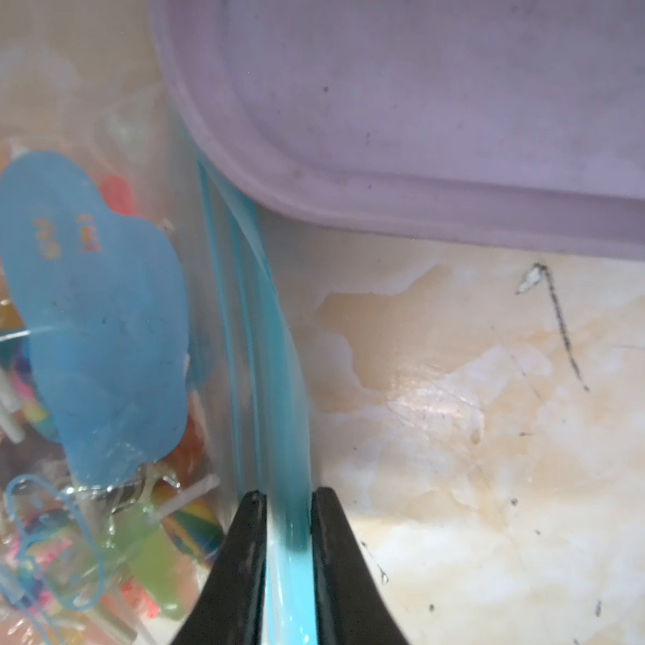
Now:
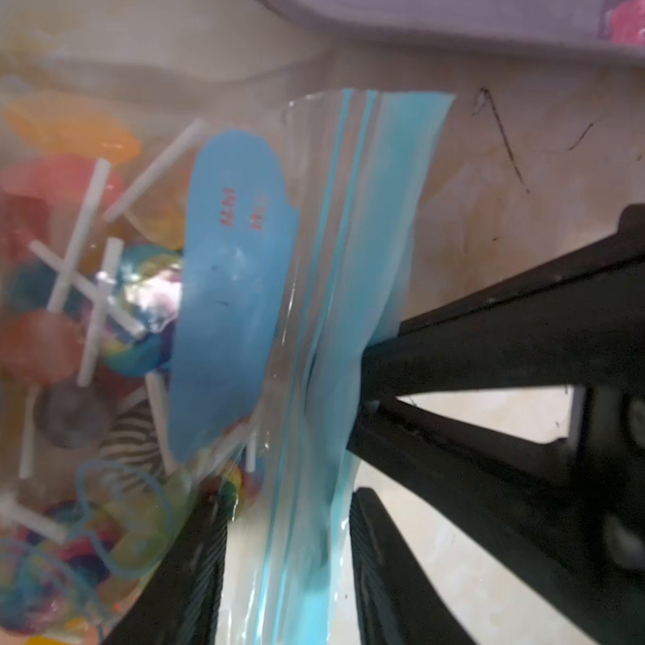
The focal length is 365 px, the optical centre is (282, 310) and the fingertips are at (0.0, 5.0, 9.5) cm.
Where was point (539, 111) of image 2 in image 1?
[626, 296]
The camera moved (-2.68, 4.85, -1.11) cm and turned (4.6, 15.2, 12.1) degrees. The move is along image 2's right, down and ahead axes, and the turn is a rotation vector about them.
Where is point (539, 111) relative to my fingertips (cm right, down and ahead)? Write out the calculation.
Match in image 1: (626, 296)
Lens distortion: small
With the camera's turn undone = (626, 296) rotated by (-4.6, -15.2, -12.1) degrees = (471, 275)
Shift in y = 275 - 111 = 164 px
Pixels from centre = 275 - 310 = -35 px
Depth = (focal length × move down - pixels from centre × move ahead) / shift = (365 × 4.85 - (-35) × (-1.11)) / 164 = (1770.25 - 38.85) / 164 = 1731.4 / 164 = 10.6 cm
Right of the camera ≈ 7.5 cm
Down from the camera ≈ -5.5 cm
From the fingertips = (right, down, depth) - fingertips = (7.5, -5.5, 10.6) - (0.0, 5.0, 9.5) = (7.5, -10.5, 1.1) cm
Between the fingers? no
